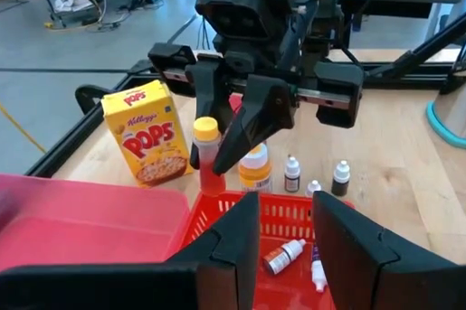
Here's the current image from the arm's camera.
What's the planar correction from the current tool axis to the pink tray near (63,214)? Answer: Left by 0.239 m / down by 0.133 m
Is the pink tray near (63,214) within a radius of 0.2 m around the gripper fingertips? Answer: No
